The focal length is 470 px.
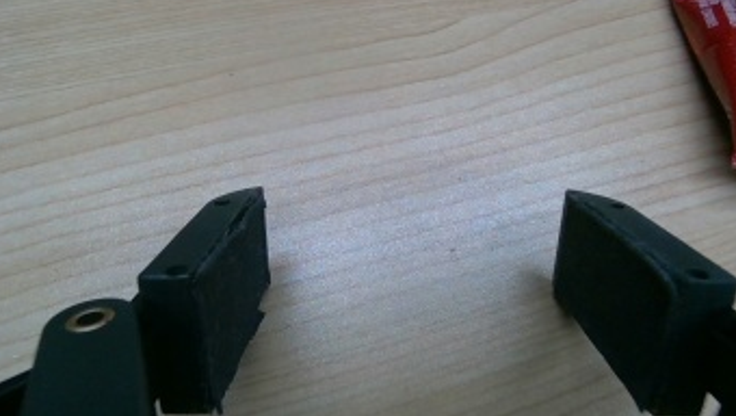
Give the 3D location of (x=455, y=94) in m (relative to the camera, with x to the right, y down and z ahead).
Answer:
(0.025, -0.032, 0.133)

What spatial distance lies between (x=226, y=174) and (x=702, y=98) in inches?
5.33

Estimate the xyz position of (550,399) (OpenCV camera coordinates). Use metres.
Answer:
(0.036, 0.038, 0.094)

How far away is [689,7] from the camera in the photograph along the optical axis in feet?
0.476

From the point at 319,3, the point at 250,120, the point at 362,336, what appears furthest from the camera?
the point at 319,3

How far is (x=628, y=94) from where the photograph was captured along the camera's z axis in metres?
0.134

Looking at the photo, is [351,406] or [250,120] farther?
[250,120]

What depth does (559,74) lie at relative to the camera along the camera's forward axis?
0.137m

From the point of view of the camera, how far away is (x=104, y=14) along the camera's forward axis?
0.480ft

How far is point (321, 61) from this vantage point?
0.138 meters

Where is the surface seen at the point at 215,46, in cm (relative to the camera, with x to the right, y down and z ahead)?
(-4.6, -4.9, 14.0)

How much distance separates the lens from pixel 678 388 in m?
0.064

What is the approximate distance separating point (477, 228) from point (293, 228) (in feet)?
0.144

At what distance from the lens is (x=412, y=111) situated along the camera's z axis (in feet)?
0.424

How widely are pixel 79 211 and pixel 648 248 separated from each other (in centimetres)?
11.9

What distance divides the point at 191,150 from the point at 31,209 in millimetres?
40

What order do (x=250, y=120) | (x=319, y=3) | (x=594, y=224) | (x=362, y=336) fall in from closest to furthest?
(x=594, y=224), (x=362, y=336), (x=250, y=120), (x=319, y=3)

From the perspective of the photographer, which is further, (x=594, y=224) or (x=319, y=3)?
(x=319, y=3)

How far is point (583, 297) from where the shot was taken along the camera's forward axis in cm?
8.2

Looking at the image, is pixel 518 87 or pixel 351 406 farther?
pixel 518 87

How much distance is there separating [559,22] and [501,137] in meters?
0.053

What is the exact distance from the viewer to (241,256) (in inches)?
2.83

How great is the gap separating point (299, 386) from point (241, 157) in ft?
0.193
